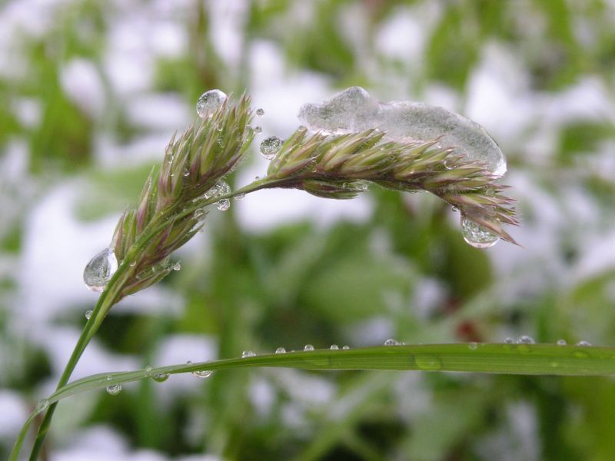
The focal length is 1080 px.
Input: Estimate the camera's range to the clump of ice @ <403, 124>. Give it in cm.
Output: The clump of ice @ <403, 124> sits about 11.7 cm away.
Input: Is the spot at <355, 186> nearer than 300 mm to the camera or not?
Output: yes
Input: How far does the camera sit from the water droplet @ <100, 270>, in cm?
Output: Looks like 11.6 cm.
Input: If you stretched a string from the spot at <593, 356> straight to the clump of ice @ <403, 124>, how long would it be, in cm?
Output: Close to 3.1 cm.
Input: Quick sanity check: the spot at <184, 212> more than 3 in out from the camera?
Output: yes
